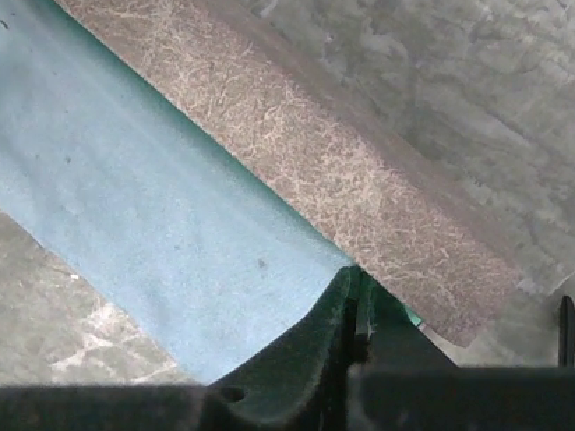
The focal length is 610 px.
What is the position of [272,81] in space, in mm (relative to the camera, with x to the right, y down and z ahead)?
(-2, -22, 101)

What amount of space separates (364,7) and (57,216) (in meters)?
0.111

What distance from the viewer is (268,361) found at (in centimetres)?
8.8

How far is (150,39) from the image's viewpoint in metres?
0.108

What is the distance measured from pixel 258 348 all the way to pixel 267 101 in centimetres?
9.3

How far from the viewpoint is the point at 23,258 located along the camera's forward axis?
21.5cm

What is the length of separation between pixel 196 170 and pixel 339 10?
6.5 cm

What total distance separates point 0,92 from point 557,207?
0.548 feet

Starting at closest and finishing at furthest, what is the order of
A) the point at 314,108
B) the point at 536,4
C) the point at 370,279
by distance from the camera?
the point at 314,108 → the point at 370,279 → the point at 536,4

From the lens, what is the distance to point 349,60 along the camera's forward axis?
0.599ft

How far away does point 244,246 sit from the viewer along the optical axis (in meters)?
0.171

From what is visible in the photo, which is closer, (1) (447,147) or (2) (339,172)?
(2) (339,172)

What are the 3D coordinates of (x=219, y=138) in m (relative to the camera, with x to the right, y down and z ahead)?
(-0.011, -0.013, 0.106)

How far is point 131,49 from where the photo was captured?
109 mm

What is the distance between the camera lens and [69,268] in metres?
0.211

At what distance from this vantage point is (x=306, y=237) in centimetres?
16.4

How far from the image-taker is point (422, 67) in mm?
177

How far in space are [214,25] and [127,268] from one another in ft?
0.335

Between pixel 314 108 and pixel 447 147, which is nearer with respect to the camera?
pixel 314 108

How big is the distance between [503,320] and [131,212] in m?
0.113

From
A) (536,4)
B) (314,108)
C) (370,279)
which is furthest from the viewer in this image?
(536,4)

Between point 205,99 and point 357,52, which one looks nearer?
point 205,99

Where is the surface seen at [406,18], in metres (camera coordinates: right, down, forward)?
(0.036, -0.059, 0.177)
